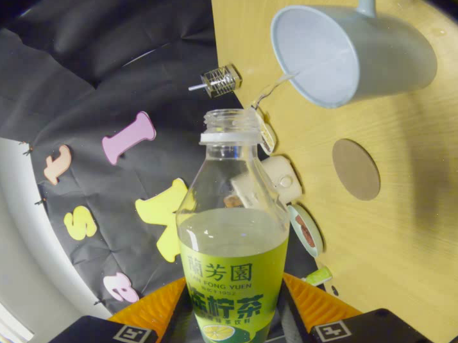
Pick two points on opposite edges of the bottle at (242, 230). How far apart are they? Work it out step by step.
True size ≈ 5.3 cm
Edge pixels: (179, 239), (289, 224)
Size in the image = √((289 − 179)² + (239 − 224)²) = 111 px
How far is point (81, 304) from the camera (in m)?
1.060
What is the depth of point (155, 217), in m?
0.840
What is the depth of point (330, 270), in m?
0.541
